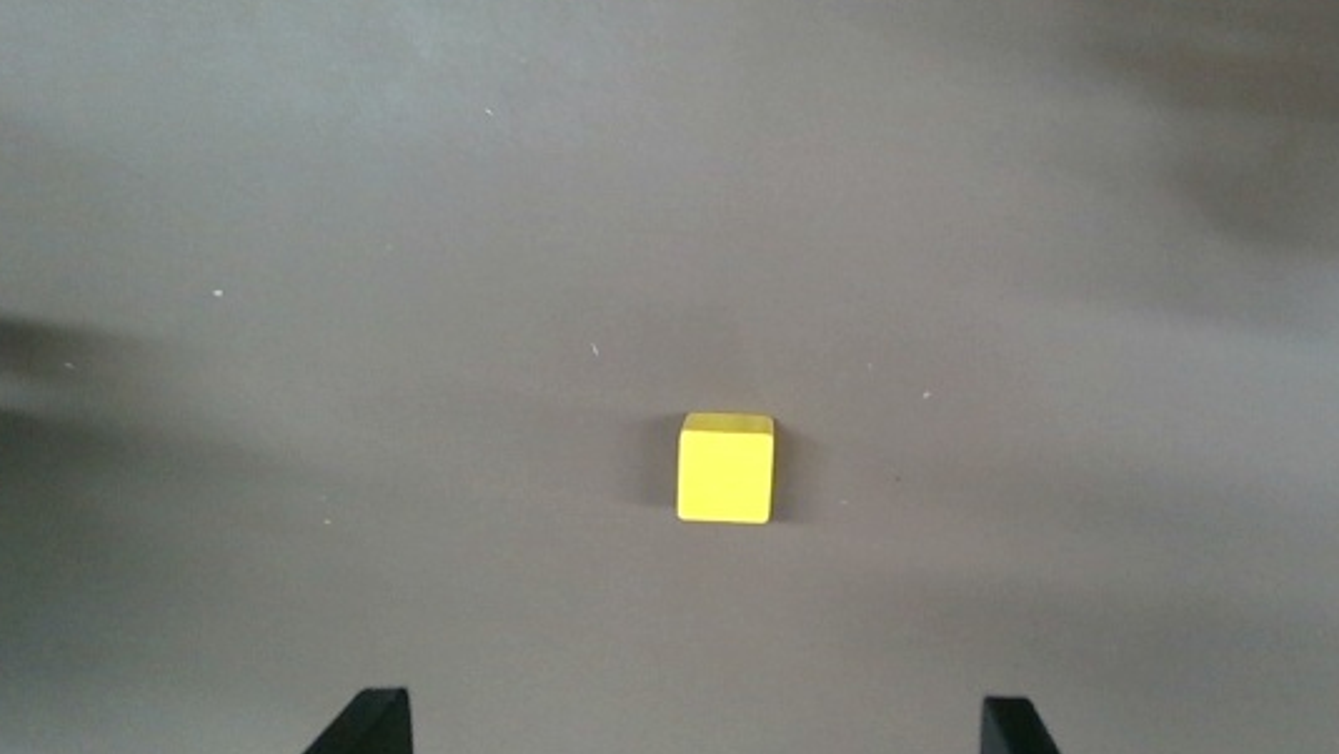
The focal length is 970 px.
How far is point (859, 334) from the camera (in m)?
0.548
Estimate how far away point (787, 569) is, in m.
0.572
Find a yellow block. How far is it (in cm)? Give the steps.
Position in the image: (727, 469)
Edges: (676, 466), (773, 470)
Size in pixels = sqrt((773 - 676)^2 + (470 - 466)^2) = 97 px
Physical size ≈ 5.2 cm
Depth = focal length * physical size / size in pixels = 970 * 5.2 / 97 = 52.0 cm
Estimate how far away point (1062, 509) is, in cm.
56.1
